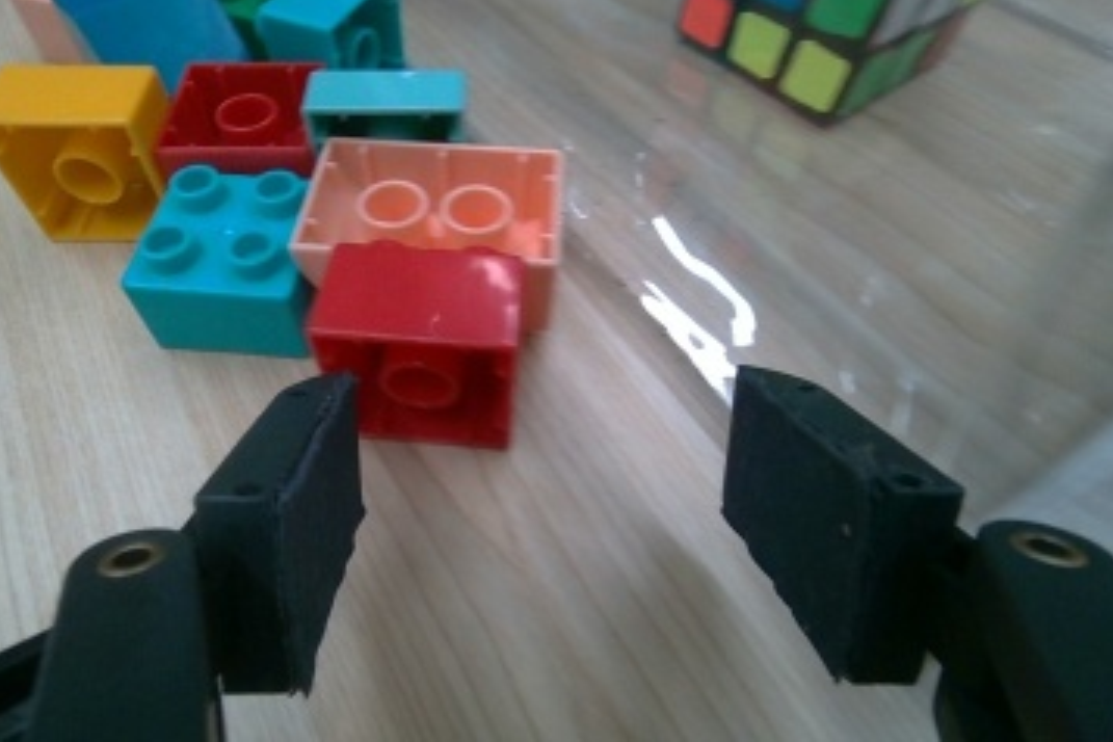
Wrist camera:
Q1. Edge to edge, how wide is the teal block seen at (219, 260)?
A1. Looks like 3.0 centimeters.

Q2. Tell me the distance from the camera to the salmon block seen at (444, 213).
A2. Close to 12.7 centimeters.

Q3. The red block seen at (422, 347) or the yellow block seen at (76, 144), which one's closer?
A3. Closer: the red block

